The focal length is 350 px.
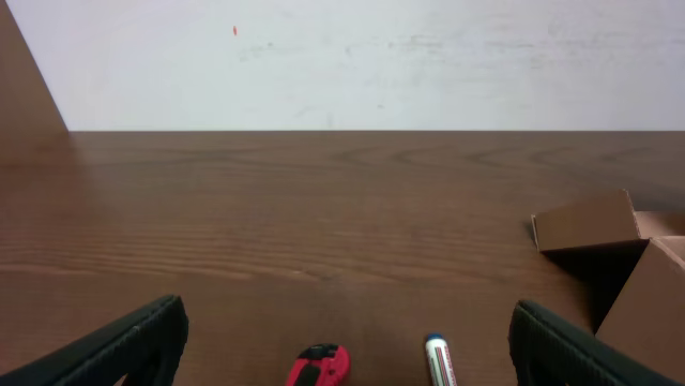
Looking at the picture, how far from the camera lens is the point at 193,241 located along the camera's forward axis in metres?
0.373

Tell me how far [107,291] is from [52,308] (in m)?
0.042

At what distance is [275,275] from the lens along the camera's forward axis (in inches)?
13.00

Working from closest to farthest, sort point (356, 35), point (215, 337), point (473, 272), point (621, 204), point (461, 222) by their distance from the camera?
point (621, 204) < point (215, 337) < point (473, 272) < point (461, 222) < point (356, 35)

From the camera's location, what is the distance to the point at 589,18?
1.590 feet

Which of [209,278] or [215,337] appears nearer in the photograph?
[215,337]

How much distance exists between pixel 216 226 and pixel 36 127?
45.0cm

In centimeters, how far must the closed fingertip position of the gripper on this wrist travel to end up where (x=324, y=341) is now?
19.4

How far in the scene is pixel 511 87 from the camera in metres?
0.541

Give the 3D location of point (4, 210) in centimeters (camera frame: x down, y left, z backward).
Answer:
(2.1, 42.6, -43.0)

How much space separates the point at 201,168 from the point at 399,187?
0.288 metres

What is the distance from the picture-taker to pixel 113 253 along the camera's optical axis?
35.9cm

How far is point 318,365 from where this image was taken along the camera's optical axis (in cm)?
24.3

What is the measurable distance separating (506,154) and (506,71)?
12.8 centimetres

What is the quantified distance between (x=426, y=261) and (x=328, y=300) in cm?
10.6

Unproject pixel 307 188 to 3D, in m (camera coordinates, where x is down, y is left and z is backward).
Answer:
(-0.007, 0.050, -0.458)

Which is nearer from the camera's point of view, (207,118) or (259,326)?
(259,326)

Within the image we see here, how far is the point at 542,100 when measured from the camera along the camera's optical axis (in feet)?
1.801

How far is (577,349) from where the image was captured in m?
0.070

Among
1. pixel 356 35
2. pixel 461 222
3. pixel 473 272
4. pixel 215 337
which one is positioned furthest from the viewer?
pixel 356 35

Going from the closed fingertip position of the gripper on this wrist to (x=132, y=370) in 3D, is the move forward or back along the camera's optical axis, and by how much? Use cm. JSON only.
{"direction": "back", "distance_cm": 2.0}

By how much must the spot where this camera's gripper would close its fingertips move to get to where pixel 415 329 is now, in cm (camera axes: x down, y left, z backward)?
(7.5, -5.7, -18.3)

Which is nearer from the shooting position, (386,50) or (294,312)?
(294,312)

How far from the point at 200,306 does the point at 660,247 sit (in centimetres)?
33.9

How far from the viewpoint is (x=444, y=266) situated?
335 millimetres

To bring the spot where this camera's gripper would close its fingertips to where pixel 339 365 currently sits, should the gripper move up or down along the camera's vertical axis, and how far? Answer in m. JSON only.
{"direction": "down", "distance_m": 0.087}

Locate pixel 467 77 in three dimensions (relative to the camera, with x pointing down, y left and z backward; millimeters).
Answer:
(-180, -189, -538)
